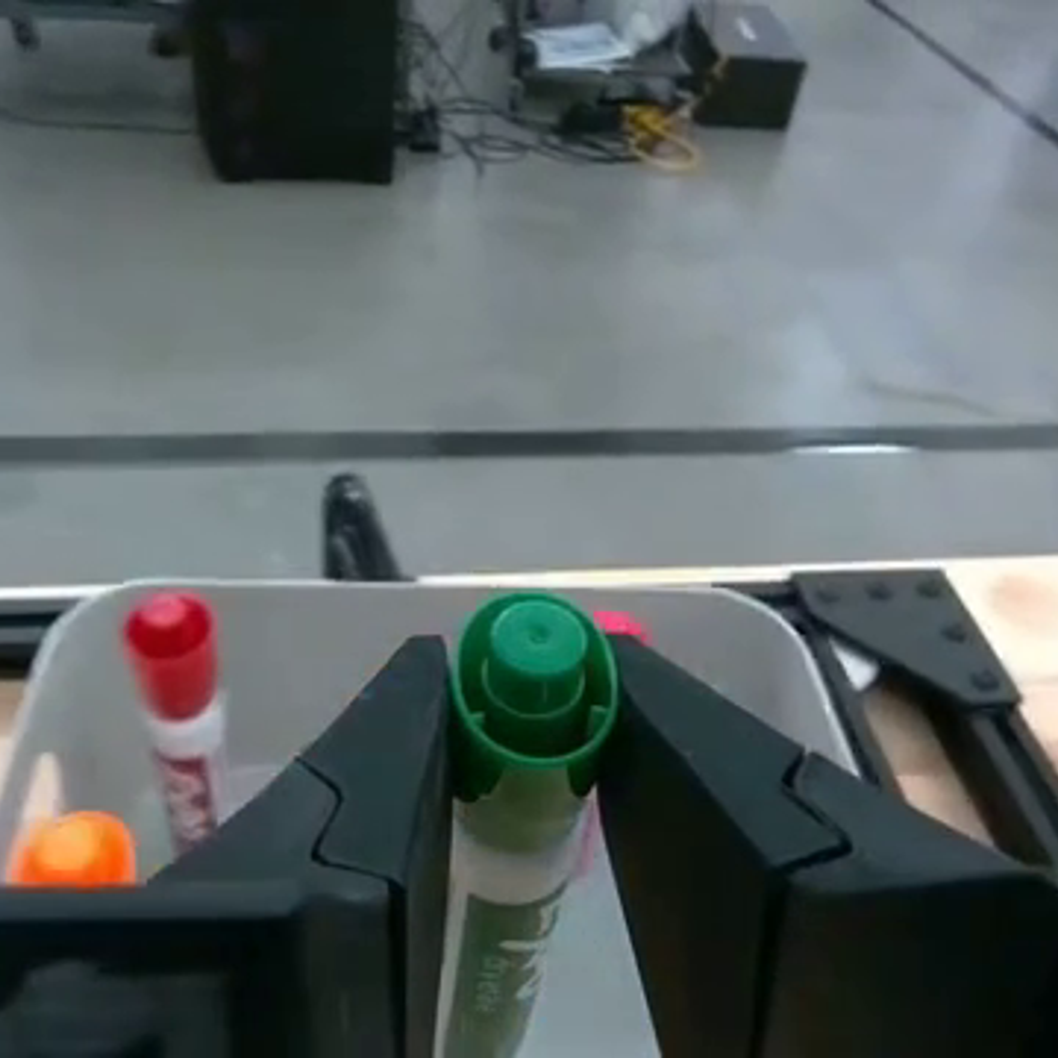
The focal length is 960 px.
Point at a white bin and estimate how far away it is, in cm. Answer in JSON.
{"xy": [72, 706], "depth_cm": 23.9}
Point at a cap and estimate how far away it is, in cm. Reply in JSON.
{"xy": [536, 683], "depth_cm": 8.9}
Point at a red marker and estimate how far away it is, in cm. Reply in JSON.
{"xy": [174, 706], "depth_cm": 19.8}
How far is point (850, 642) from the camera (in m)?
0.33
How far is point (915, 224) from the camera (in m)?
2.54
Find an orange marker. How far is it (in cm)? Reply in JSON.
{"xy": [72, 853], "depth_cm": 15.3}
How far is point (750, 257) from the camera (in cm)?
234.9
